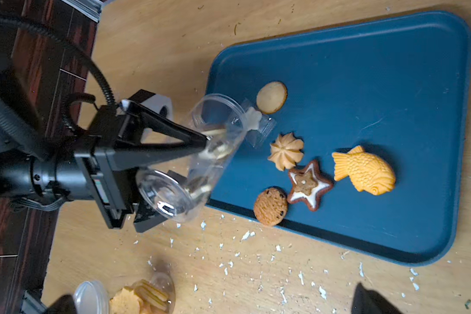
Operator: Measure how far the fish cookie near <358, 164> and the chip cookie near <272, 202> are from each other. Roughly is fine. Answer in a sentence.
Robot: The real-world distance between the fish cookie near <358, 164> and the chip cookie near <272, 202> is approximately 100 millimeters.
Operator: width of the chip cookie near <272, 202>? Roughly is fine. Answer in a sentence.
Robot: The chip cookie near <272, 202> is approximately 36 millimeters in width.
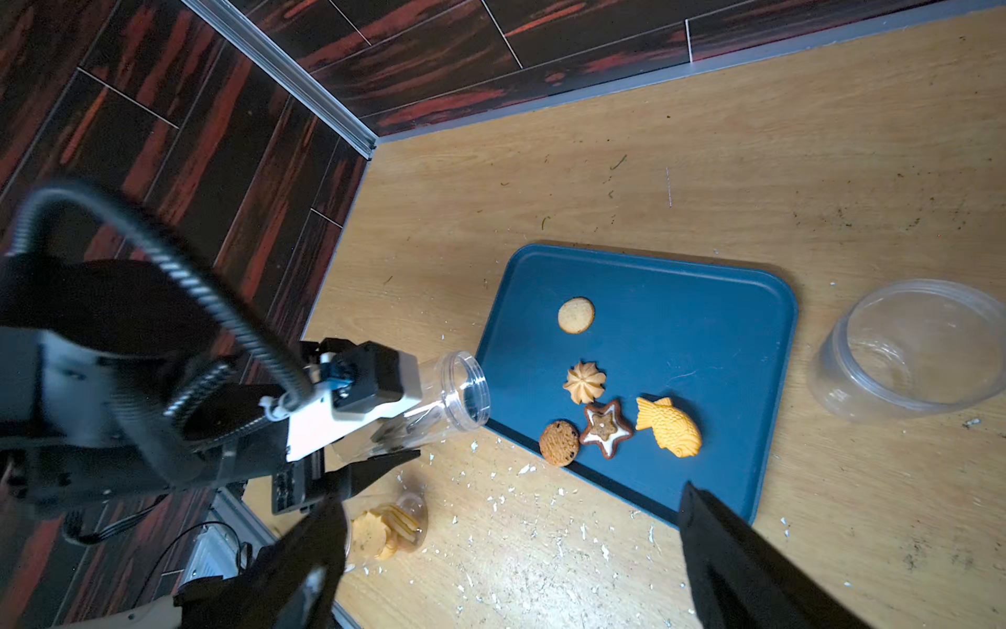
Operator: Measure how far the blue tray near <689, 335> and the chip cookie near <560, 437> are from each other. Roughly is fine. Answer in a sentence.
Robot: The real-world distance between the blue tray near <689, 335> and the chip cookie near <560, 437> is approximately 156 millimeters.
